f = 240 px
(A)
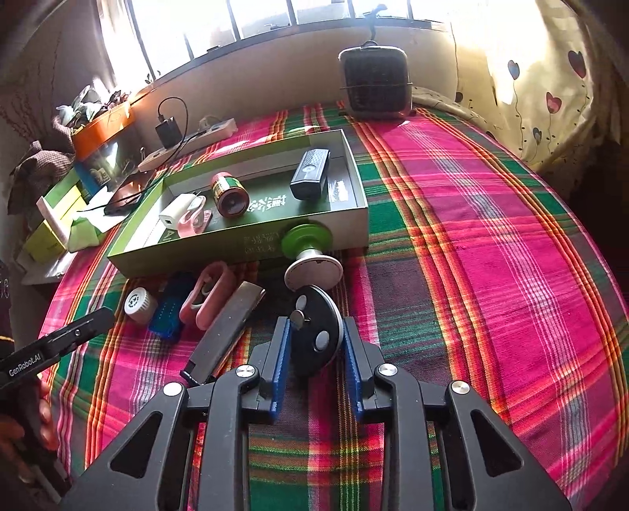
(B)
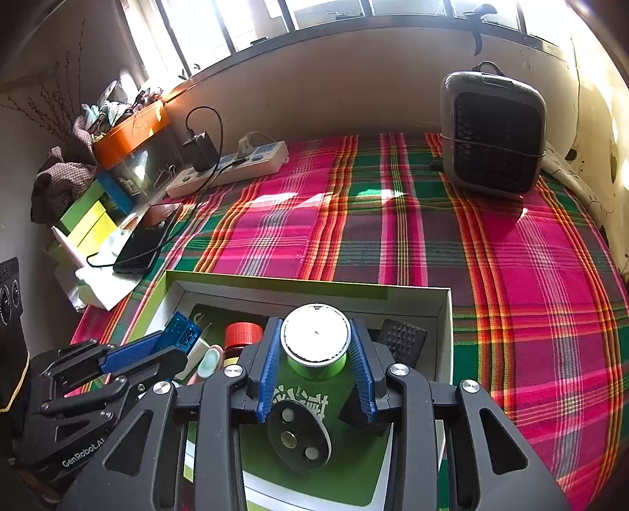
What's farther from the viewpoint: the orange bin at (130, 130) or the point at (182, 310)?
The orange bin at (130, 130)
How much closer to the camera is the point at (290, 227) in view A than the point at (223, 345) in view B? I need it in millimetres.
25 millimeters
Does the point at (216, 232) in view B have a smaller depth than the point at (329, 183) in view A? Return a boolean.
False
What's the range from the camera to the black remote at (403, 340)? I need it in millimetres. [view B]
123 millimeters
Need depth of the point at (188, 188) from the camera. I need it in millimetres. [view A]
279 millimeters
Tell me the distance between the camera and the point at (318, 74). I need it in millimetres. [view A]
443 millimeters
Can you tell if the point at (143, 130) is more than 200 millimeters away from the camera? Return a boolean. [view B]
True
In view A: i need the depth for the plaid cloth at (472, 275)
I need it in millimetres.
136 millimeters
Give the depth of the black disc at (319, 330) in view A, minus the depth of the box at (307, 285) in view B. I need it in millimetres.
-45 millimeters
